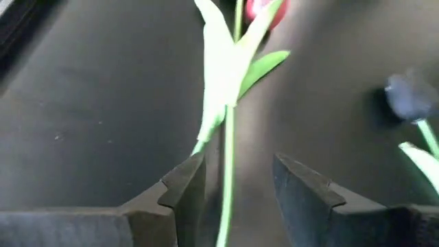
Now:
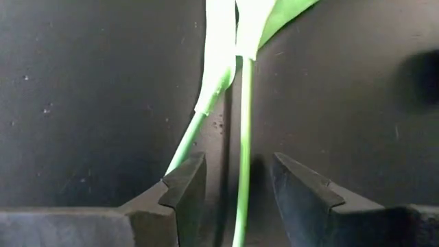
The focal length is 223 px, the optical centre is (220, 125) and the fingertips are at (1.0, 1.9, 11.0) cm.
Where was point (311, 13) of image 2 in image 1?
[279, 69]
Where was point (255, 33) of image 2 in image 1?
[237, 90]
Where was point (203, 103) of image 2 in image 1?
[203, 134]
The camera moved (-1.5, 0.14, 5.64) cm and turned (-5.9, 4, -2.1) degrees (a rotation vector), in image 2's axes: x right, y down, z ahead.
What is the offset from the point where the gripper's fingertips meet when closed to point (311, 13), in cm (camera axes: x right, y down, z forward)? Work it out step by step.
Same point in image 1: (279, 69)
Lens distortion: small
With the camera's turn undone = (279, 69) rotated by (5.9, -4, 2.1) degrees = (267, 47)
Disparity in x = 267 − 311 = -44 px
Pixels from centre = 267 − 220 = 47 px
Depth = (focal length × move right − pixels from centre × move ahead) / disparity = (223 × (-1.5) − 47 × 5.64) / (-44) = (-334.5 − 265.08) / (-44) = -599.58 / (-44) = 13.6 cm
Right of the camera = (x − centre x) × depth / focal length = (311 − 220) × 13.6 / 223 = 5.5 cm
Down from the camera = (y − centre y) × depth / focal length = (13 − 125) × 13.6 / 223 = -6.8 cm
Offset = (right, down, depth) − fingertips = (5.5, -6.8, 13.6) − (1.0, 1.9, 11.0) = (4.5, -8.7, 2.6) cm
Would closing now pinch that exact spot? no
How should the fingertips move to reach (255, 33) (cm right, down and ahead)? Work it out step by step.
Same point in image 1: (237, 90)
Lens distortion: small
With the camera's turn undone = (237, 90) rotated by (5.9, -4, 2.1) degrees = (223, 67)
Disparity in y = 67 − 33 = 34 px
Pixels from centre = 67 − 125 = -58 px
Depth = (focal length × move down − pixels from centre × move ahead) / disparity = (223 × 0.14 − (-58) × 5.64) / 34 = (31.22 − (-327.12)) / 34 = 358.34 / 34 = 10.5 cm
Right of the camera = (x − centre x) × depth / focal length = (255 − 220) × 10.5 / 223 = 1.6 cm
Down from the camera = (y − centre y) × depth / focal length = (33 − 125) × 10.5 / 223 = -4.3 cm
Offset = (right, down, depth) − fingertips = (1.6, -4.3, 10.5) − (1.0, 1.9, 11.0) = (0.6, -6.2, -0.5) cm
Would closing now pinch that exact spot? no
